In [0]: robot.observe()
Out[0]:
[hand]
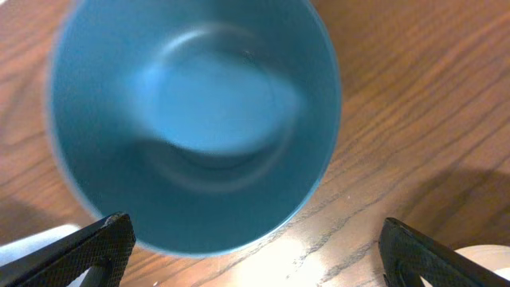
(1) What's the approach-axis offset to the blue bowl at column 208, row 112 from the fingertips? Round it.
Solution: About 5 inches.
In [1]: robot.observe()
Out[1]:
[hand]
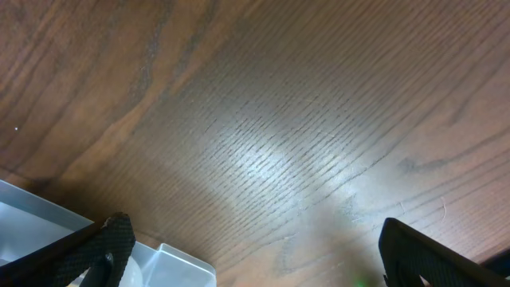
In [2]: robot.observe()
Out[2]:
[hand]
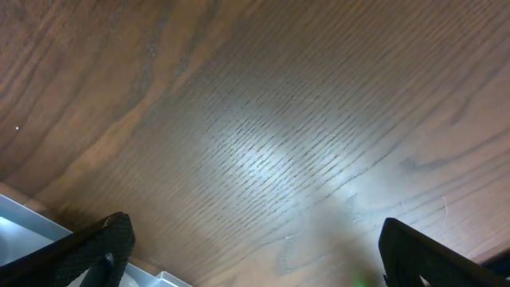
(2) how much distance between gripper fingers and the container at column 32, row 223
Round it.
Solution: Looks like 10 inches.
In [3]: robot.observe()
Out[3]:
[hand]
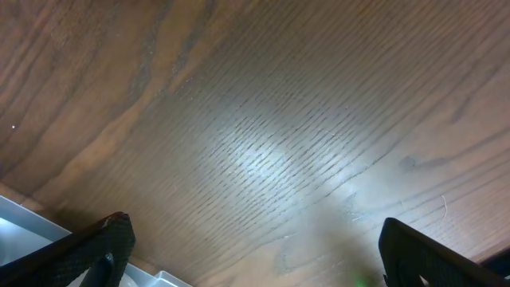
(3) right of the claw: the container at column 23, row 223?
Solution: no
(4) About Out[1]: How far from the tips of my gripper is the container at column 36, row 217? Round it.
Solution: I'd put it at 9 inches.
